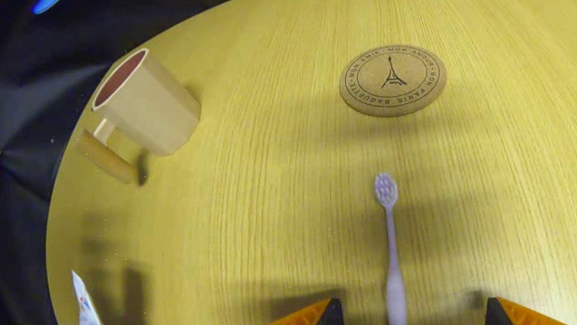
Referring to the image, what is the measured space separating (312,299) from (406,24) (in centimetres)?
30.7

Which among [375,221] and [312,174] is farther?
[312,174]

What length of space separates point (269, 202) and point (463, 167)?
5.53 inches

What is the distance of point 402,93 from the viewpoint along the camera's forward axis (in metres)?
0.217

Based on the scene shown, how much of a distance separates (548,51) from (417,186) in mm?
213

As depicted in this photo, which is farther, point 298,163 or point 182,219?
point 182,219

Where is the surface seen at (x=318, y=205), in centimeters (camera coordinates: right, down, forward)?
(2.0, 3.3, 19.7)

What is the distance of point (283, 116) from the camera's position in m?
0.257

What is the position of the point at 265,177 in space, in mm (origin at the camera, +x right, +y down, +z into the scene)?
(-18, 13, 229)

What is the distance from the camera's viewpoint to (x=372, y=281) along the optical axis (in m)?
0.155

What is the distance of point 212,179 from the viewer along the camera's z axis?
0.255 metres

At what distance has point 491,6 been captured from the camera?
9.39 inches

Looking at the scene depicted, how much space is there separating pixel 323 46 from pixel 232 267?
256 mm

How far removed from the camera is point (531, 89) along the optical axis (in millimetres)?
167

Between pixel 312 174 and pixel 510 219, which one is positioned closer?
pixel 510 219

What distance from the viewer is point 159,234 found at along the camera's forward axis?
256 millimetres

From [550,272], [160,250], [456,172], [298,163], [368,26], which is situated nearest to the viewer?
[550,272]

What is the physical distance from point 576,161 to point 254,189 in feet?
0.796

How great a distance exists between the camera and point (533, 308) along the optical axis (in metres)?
0.101

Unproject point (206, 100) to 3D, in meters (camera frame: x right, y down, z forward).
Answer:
(-0.100, -0.080, 0.328)

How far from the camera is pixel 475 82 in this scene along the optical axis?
194 millimetres

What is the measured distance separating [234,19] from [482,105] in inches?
16.97

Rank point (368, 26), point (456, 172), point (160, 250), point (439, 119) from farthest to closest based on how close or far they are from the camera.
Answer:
point (368, 26)
point (160, 250)
point (439, 119)
point (456, 172)
